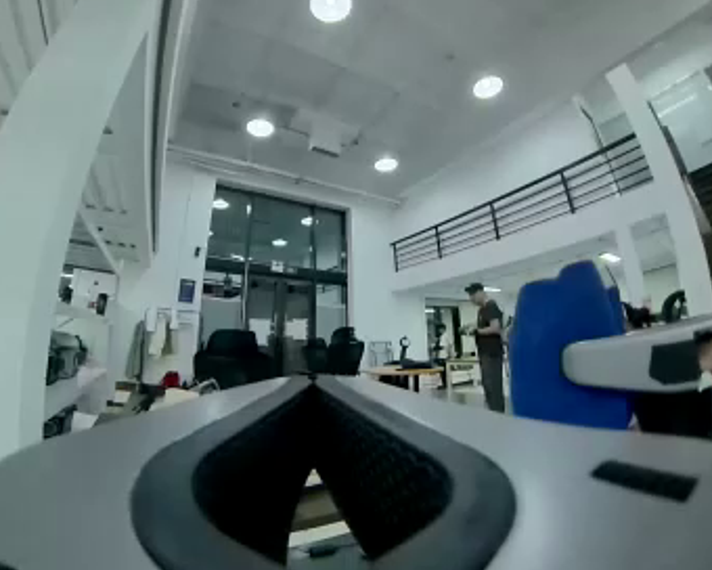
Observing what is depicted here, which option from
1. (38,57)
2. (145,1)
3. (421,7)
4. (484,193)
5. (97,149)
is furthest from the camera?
(484,193)

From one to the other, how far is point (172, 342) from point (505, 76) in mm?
7854

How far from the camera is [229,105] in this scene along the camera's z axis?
5367mm

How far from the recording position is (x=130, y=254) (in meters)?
4.835

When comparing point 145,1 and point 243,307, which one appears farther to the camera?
point 243,307

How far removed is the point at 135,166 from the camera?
2.052 meters

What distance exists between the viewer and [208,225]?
5.844m

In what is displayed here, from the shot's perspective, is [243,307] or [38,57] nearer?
[38,57]

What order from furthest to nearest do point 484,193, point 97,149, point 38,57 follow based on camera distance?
point 484,193
point 97,149
point 38,57

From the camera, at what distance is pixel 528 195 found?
5265 mm

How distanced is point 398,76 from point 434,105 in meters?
1.064

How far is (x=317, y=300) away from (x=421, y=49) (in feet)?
18.101

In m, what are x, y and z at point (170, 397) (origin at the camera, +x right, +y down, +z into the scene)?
(-0.427, 0.284, 0.672)

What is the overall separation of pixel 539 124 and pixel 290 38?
4.863m

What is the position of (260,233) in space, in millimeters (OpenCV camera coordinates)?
(-2109, -1113, 6716)

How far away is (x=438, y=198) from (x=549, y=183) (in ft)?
8.701

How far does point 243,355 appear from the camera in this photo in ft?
6.386

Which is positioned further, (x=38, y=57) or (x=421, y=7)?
(x=421, y=7)

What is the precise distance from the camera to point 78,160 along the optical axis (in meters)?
0.644

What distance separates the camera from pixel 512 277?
6.281 m

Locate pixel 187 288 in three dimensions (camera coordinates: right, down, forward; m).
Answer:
(-3.144, 0.145, 5.452)

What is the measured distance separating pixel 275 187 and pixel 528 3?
6077 millimetres

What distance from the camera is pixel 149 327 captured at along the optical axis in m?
4.899
